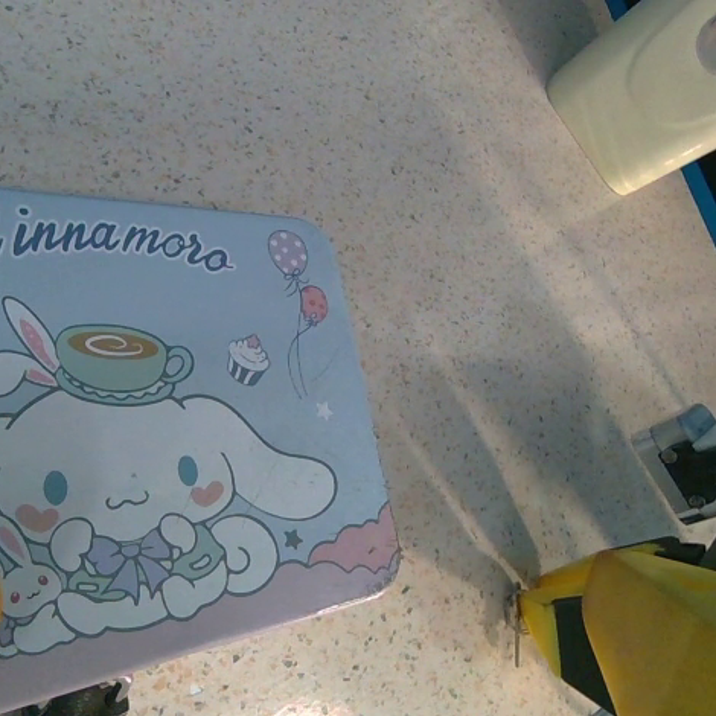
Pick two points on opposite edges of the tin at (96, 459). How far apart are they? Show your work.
Real size ≈ 12.7 cm
Edges: (96, 200), (96, 681)
Size in the image = 681 − 200 = 481 px
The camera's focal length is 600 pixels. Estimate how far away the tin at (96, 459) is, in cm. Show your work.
Depth = focal length × real size ÷ size in the image = 600 × 12.7 ÷ 481 = 15.8 cm
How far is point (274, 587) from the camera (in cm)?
16.4
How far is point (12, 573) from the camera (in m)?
0.134
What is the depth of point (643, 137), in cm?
45.3
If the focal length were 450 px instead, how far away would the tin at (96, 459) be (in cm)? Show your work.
Depth = focal length × real size ÷ size in the image = 450 × 12.7 ÷ 481 = 11.9 cm
